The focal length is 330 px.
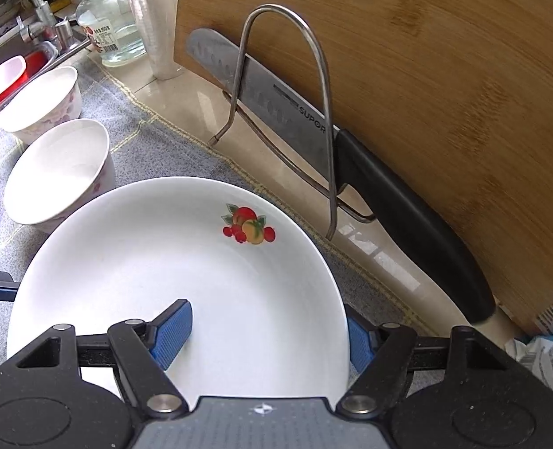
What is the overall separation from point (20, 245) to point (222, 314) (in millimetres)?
249

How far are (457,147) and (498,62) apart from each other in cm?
5.0

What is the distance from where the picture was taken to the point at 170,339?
0.099 m

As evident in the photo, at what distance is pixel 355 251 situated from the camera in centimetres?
22.9

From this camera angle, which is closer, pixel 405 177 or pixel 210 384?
pixel 210 384

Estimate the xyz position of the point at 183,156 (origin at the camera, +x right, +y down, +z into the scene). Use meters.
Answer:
(-0.081, -0.060, 0.278)

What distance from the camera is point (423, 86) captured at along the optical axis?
144 mm

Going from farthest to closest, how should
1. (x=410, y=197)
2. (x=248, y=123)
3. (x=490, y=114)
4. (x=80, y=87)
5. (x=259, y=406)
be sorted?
(x=80, y=87), (x=248, y=123), (x=410, y=197), (x=490, y=114), (x=259, y=406)

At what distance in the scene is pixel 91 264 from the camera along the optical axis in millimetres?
138

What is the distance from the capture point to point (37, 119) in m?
0.288

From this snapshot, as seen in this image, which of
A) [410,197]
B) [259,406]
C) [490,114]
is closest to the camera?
[259,406]

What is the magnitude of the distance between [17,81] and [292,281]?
0.616m

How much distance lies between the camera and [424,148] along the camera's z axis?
6.23 inches

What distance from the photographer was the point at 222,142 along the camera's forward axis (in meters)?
0.284

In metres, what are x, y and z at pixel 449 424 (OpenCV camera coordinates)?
(0.031, 0.036, 0.045)

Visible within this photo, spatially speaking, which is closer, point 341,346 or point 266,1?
point 341,346

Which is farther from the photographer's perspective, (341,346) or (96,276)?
(96,276)

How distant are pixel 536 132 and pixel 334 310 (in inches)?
4.79

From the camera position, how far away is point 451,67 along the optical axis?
129mm

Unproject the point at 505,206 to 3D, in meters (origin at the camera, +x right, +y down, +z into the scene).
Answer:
(0.115, -0.009, 0.137)

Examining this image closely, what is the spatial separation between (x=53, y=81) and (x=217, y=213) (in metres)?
0.342

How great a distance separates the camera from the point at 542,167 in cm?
11.6

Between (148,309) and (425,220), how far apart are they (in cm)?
13.9
